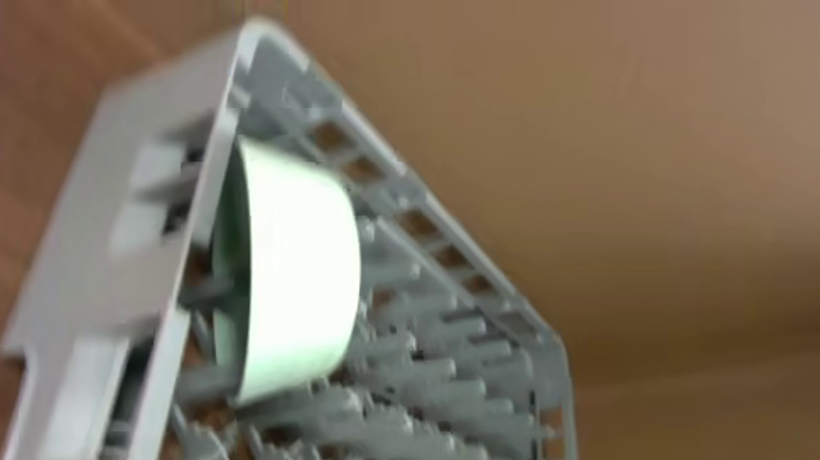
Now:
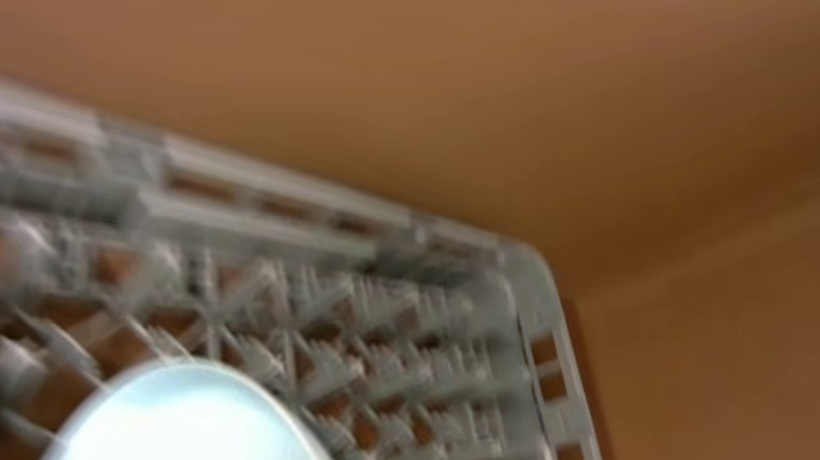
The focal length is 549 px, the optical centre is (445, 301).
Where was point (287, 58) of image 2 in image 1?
[520, 166]
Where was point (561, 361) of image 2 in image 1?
[564, 431]
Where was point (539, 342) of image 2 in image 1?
[547, 411]
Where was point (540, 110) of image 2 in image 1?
[631, 251]
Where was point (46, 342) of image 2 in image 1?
hidden
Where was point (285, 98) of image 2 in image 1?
[495, 186]
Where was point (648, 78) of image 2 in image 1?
[702, 256]
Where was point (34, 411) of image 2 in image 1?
hidden
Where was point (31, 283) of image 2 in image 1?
hidden
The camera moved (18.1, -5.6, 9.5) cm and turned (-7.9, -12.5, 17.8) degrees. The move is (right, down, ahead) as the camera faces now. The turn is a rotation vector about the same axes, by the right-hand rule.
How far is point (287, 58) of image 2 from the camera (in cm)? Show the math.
In image 1: (520, 166)
Lens distortion: small
Corrected for the turn = (520, 166) rotated by (7.9, 12.5, -17.8) degrees = (590, 36)
Disparity in x = 590 − 287 = 303 px
Pixels from centre = 590 − 445 = 145 px
Depth = (focal length × move right − pixels from centre × move ahead) / disparity = (549 × 18.1 − 145 × 9.5) / 303 = (9936.9 − 1377.5) / 303 = 8559.4 / 303 = 28.2 cm
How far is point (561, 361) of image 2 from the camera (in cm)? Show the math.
In image 1: (564, 431)
Lens distortion: small
Corrected for the turn = (564, 431) rotated by (7.9, 12.5, -17.8) degrees = (718, 297)
Disparity in x = 718 − 561 = 157 px
Pixels from centre = 718 − 445 = 273 px
Depth = (focal length × move right − pixels from centre × move ahead) / disparity = (549 × 18.1 − 273 × 9.5) / 157 = (9936.9 − 2593.5) / 157 = 7343.4 / 157 = 46.8 cm
